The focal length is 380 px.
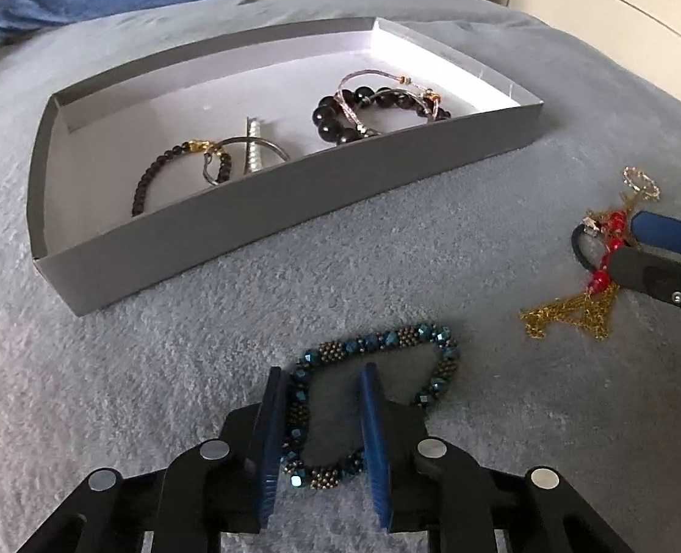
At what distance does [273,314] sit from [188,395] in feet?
0.140

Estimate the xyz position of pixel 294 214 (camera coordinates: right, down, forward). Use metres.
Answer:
(-0.019, -0.026, 0.156)

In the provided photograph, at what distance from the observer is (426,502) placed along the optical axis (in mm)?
64

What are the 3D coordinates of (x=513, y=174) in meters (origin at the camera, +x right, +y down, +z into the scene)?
(0.105, -0.062, 0.206)

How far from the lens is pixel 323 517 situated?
92mm

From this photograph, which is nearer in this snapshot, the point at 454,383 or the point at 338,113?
the point at 454,383

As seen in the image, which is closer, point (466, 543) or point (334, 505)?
point (466, 543)

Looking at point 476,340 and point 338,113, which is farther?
point 338,113

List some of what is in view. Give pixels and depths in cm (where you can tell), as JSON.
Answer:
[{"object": "wire hoop", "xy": [242, 158]}, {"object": "grey tray", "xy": [300, 194], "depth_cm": 14.8}, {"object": "dark bead bracelet", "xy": [361, 110]}, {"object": "teal beaded bracelet", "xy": [386, 337]}]

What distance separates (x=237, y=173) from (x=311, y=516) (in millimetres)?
159

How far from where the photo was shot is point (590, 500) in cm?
9.3

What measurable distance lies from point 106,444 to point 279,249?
0.333 ft

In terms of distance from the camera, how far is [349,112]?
20.9 cm

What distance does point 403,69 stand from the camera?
0.961 feet

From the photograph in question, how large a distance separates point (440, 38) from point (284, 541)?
50.7 cm

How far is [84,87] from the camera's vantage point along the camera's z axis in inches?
7.86

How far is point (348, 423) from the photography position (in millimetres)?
112

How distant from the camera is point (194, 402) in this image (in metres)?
0.111
